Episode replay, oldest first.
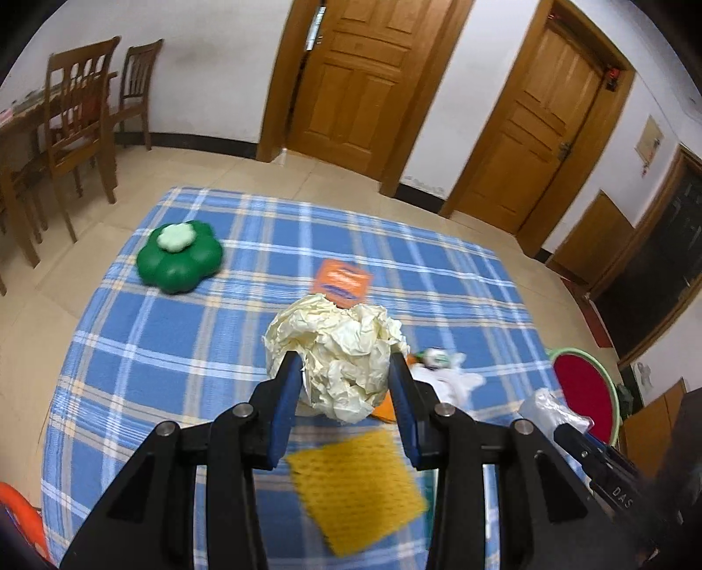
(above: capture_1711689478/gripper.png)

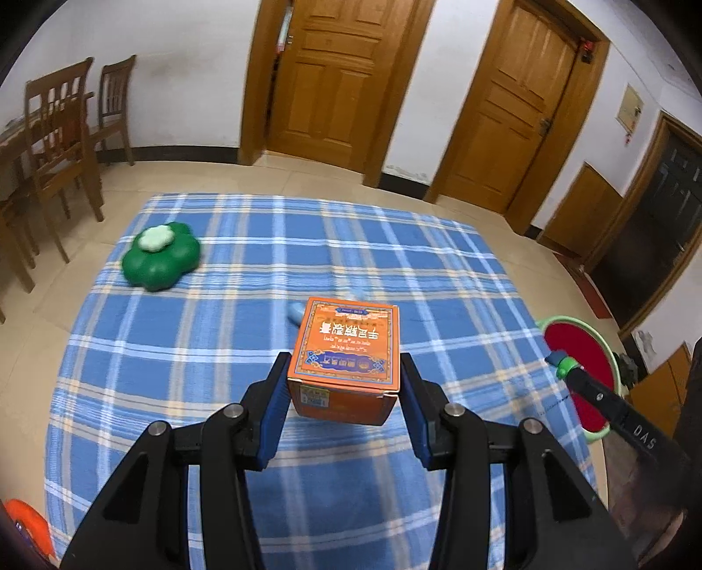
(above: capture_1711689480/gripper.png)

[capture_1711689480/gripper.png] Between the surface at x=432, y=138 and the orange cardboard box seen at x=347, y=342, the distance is 1766 millimetres.
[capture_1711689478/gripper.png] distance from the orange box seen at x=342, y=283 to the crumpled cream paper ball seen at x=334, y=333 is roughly 114 millimetres
